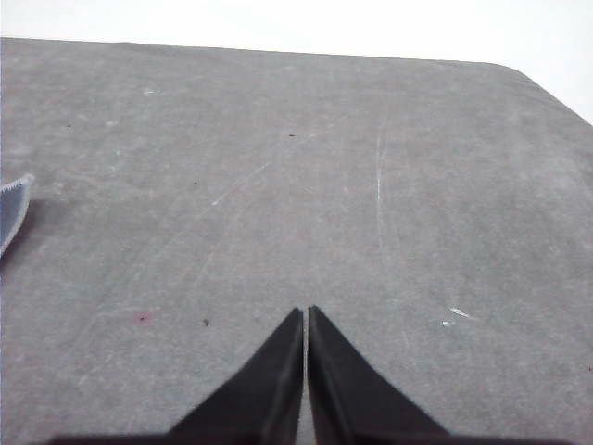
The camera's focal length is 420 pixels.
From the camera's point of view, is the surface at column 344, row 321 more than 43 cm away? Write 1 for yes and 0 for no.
0
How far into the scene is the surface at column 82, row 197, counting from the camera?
33.2 cm
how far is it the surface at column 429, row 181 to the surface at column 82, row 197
29.5 cm
